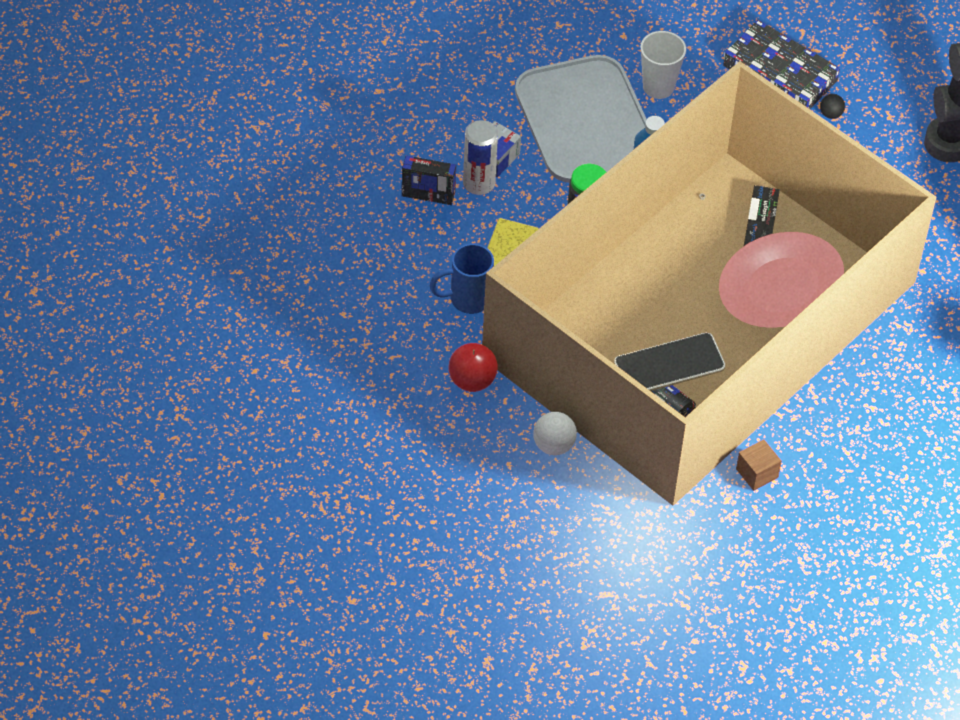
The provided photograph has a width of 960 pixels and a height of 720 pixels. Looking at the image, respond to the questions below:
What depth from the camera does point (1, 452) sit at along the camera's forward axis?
4.644m

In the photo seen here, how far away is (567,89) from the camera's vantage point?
5.109 metres

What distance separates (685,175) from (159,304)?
88.3 centimetres

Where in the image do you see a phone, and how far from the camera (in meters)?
(673, 362), 4.688 meters

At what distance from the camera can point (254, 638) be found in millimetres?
4466

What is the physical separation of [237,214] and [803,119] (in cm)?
92.7

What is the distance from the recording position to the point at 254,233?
491.0 centimetres

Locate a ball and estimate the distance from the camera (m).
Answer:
(832, 106), 5.061 m

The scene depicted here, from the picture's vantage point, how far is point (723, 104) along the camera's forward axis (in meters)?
4.902

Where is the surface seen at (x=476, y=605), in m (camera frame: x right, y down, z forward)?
(-0.005, 0.365, 4.512)

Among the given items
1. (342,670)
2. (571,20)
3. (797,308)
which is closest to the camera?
(342,670)

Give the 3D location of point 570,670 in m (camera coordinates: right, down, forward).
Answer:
(0.133, 0.456, 4.452)

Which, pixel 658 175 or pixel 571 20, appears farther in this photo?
pixel 571 20

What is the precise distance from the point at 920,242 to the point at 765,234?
0.257 m

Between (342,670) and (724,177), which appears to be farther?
(724,177)

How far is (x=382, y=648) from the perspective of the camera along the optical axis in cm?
446.3

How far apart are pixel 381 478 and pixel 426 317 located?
1.036ft

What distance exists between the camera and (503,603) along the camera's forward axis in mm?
4516

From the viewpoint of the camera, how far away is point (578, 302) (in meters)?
4.846
